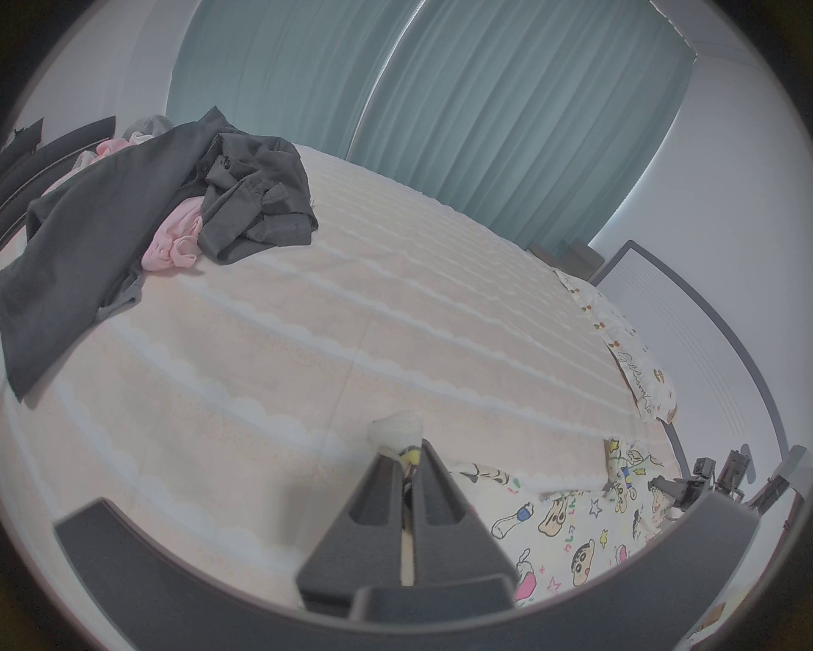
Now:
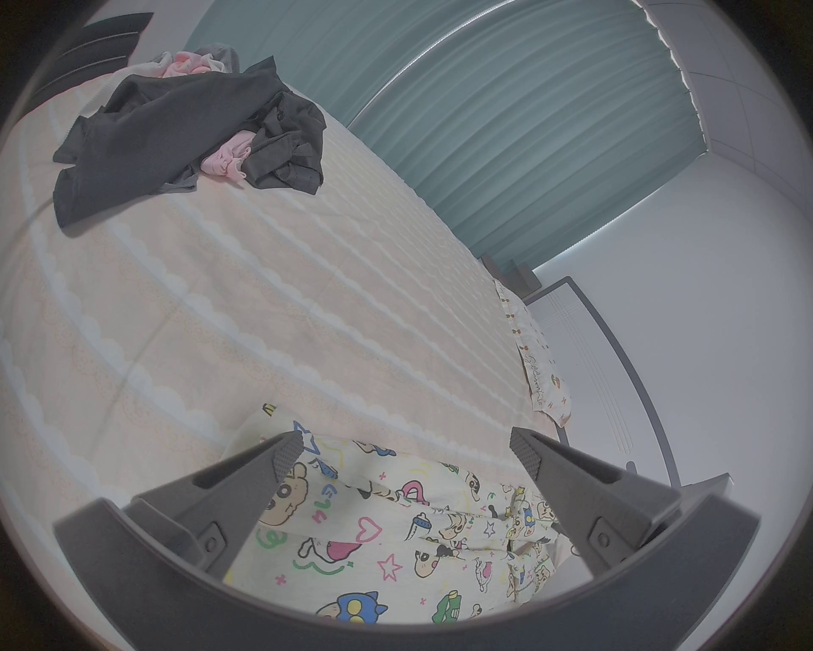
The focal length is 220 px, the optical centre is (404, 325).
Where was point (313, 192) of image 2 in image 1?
[306, 242]
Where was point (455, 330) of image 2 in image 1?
[544, 366]
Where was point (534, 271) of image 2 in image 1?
[590, 245]
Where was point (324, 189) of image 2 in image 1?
[322, 233]
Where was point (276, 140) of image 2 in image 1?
[231, 194]
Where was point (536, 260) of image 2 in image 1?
[588, 233]
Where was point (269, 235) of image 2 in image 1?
[240, 334]
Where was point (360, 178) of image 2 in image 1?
[370, 205]
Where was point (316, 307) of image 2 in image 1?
[331, 441]
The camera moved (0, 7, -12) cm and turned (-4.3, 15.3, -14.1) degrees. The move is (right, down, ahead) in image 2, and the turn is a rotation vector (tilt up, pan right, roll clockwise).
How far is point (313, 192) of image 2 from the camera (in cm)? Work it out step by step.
In image 1: (306, 242)
Lens distortion: too large to triangulate
Estimated depth ≈ 34.1 cm
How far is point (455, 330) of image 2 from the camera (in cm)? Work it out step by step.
In image 1: (544, 366)
Lens distortion: too large to triangulate
Estimated depth ≈ 48.7 cm
